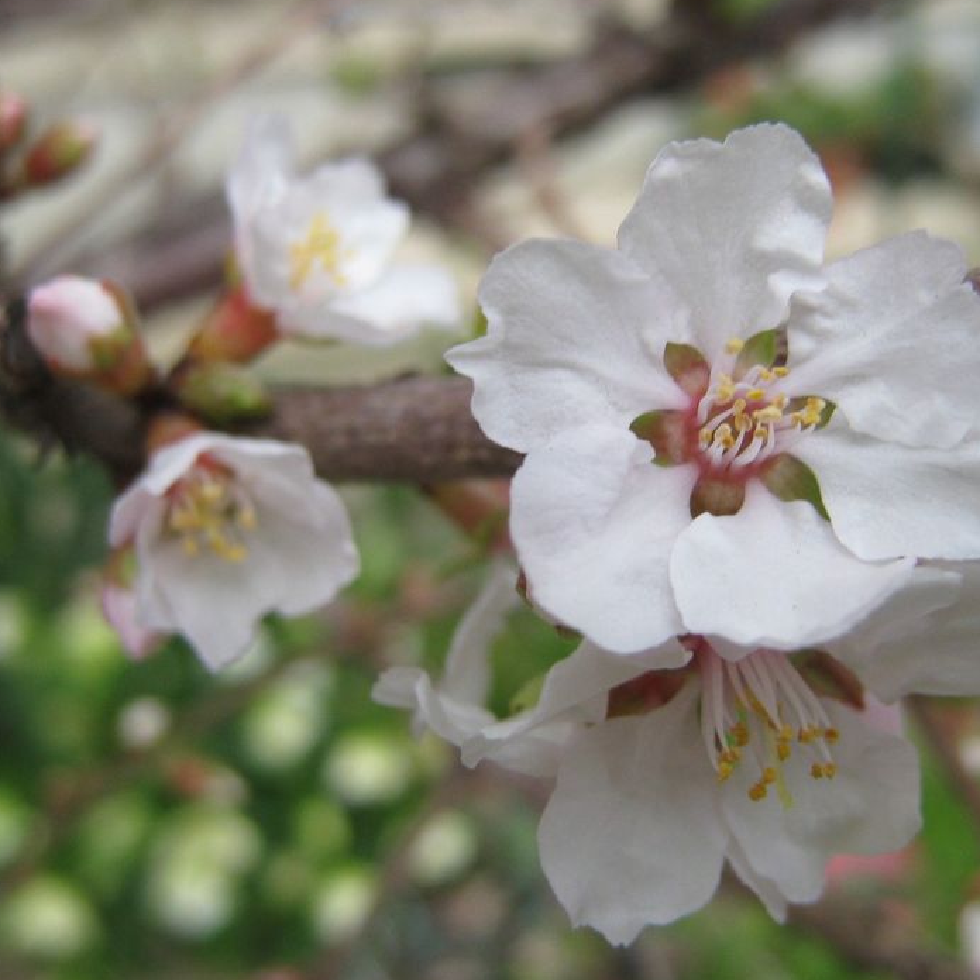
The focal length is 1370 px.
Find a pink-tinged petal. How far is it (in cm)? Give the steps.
Location: (633, 824)
Opposite edges: (611, 941), (676, 697)
Size in the image = sqrt((676 - 611)^2 + (941 - 697)^2) = 253 px
Actual size ≈ 1.0 cm
Depth = focal length * actual size / size in the image = 1370 * 1.0 / 253 = 5.4 cm
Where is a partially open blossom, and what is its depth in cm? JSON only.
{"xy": [726, 743], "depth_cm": 5.6}
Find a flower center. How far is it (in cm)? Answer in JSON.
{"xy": [735, 425], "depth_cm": 5.7}
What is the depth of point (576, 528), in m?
0.049
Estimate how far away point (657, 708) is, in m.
0.057
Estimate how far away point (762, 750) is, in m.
0.059
